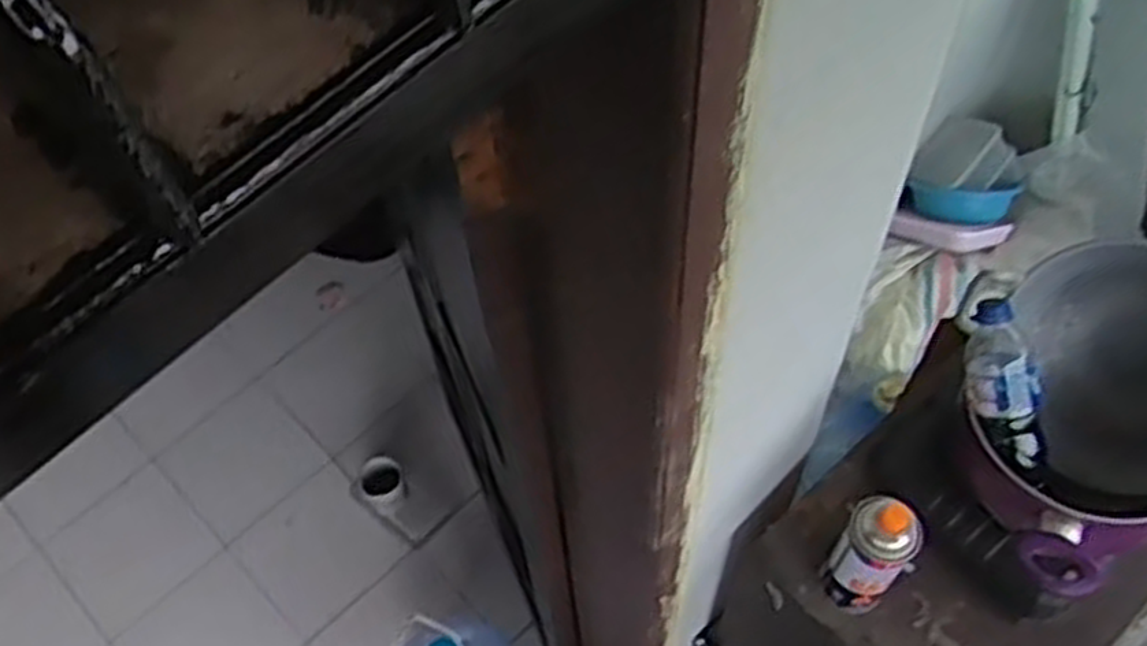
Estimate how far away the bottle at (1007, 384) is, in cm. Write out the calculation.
Edge pixels: (1005, 297), (1008, 458)
Physical size ~ 15.7 cm
Size in pixels = sqrt((1008 - 1005)**2 + (458 - 297)**2) = 161 px
Focal length ~ 1090 px
Distance = focal length * physical size / size in pixels = 1090 * 15.7 / 161 = 106.3 cm
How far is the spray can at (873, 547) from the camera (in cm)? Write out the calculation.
Edge pixels: (903, 501), (844, 611)
Physical size ~ 12.5 cm
Size in pixels = sqrt((903 - 844)**2 + (611 - 501)**2) = 125 px
Distance = focal length * physical size / size in pixels = 1090 * 12.5 / 125 = 109.0 cm
